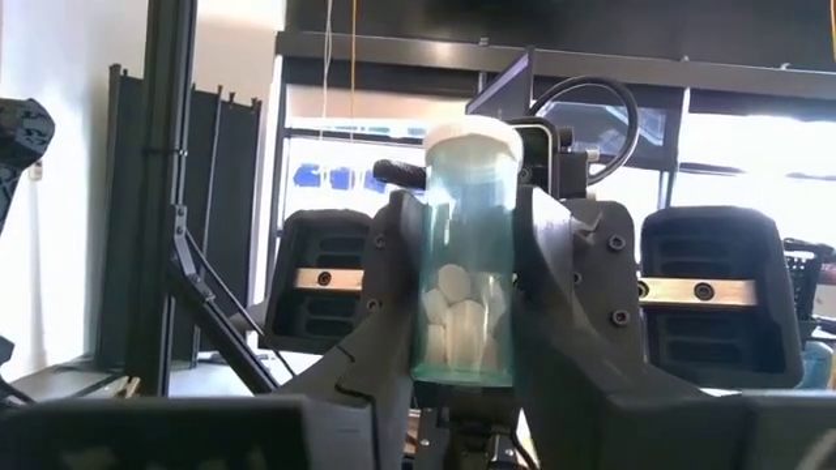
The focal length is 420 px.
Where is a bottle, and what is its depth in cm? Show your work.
Pixel: (464, 263)
Edge pixels: (461, 384), (473, 117)
Size in pixels = √((473 − 461)² + (384 − 117)²) = 267 px
True size ≈ 6.1 cm
Distance = focal length × true size ÷ size in pixels = 420 × 6.1 ÷ 267 = 9.6 cm
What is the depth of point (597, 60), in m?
3.320
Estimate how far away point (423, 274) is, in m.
0.098
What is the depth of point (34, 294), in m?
2.264
